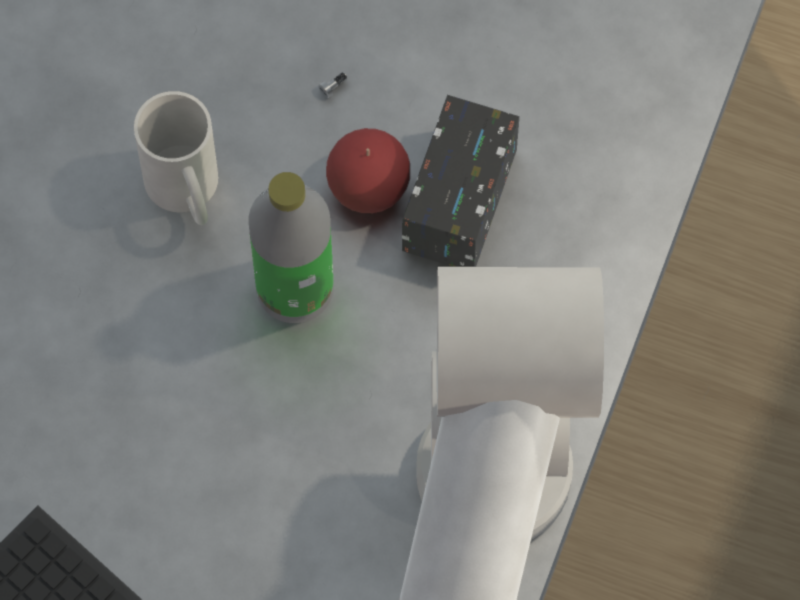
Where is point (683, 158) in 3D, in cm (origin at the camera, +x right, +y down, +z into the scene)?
(25.3, -12.6, 282.2)

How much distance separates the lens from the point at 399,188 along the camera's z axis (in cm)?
276.0

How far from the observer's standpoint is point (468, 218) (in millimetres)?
2720

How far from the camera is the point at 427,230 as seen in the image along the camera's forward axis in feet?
8.942

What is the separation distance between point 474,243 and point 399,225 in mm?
104

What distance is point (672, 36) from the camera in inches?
112.84

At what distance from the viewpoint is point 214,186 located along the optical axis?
280.1cm

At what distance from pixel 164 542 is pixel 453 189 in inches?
15.43

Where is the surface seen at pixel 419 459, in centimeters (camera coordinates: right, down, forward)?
(1.7, 13.5, 268.3)

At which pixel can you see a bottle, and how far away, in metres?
(291, 249), 2.617 metres

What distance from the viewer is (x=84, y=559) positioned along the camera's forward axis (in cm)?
267.1

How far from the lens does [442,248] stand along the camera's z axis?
9.029 feet

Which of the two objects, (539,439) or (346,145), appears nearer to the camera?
(539,439)

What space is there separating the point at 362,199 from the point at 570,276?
0.660 metres

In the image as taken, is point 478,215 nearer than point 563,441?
No

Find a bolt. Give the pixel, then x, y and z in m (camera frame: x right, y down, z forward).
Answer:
(331, 84), at (-0.061, -0.193, 2.836)

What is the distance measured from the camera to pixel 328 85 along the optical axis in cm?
283.1

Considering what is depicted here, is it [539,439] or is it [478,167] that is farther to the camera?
[478,167]

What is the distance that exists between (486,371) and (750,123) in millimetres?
1582
